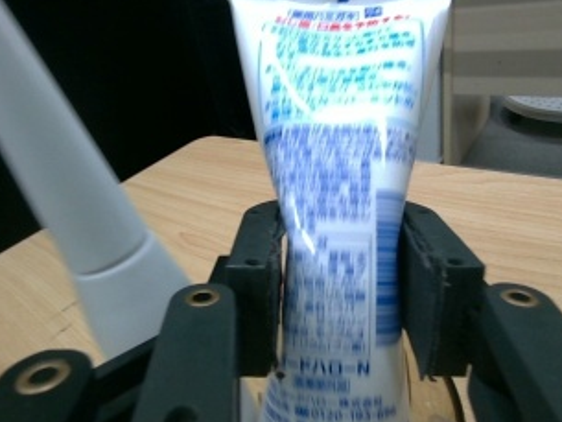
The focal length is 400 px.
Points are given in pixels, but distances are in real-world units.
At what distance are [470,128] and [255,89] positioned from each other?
1.59m

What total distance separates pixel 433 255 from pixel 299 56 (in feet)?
0.18

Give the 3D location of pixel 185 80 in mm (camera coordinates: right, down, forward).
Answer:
(-337, -464, 1433)

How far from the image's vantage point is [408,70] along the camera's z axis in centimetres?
9.0

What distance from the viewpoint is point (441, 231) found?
84mm

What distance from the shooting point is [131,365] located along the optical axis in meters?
0.07

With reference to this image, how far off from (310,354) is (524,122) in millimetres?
1859

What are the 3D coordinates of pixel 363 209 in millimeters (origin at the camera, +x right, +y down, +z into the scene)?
(18, 0, 86)

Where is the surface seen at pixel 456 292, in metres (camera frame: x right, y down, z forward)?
(0.032, 0.015, 0.070)

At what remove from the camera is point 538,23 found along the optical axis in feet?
3.26

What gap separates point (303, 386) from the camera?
85 mm

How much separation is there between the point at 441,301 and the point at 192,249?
11.30 inches

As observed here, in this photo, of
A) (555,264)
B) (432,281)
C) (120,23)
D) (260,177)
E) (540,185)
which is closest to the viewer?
(432,281)

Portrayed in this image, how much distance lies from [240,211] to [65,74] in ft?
3.45

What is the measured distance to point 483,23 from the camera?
1.07 m

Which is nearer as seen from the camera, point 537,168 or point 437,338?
point 437,338

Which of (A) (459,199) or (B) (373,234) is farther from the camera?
(A) (459,199)

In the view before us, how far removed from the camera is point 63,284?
335 mm

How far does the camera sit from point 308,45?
94 millimetres

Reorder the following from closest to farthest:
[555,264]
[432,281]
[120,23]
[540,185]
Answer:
[432,281], [555,264], [540,185], [120,23]

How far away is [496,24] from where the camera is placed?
41.46 inches

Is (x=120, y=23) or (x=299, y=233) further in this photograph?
(x=120, y=23)

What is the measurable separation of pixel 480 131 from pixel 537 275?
1550mm
